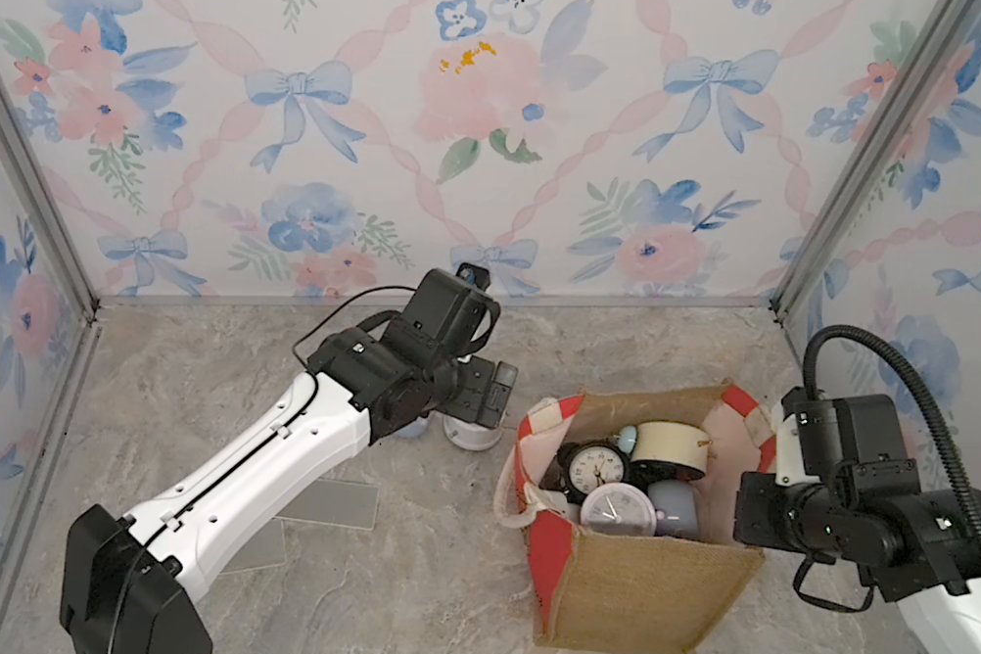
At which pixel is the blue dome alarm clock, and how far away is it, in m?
(678, 502), 0.862 m
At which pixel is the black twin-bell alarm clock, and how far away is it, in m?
(583, 467), 0.925 m
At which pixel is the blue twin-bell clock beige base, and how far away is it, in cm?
(661, 442), 85.8 cm
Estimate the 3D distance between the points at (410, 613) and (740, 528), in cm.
41.3
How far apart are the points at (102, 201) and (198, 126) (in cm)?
20.8
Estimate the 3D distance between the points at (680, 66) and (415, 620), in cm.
79.3
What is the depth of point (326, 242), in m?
1.18
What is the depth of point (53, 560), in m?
0.95
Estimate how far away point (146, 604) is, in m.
0.44
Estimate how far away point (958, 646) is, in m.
0.45
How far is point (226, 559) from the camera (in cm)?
49.8
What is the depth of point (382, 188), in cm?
110.2
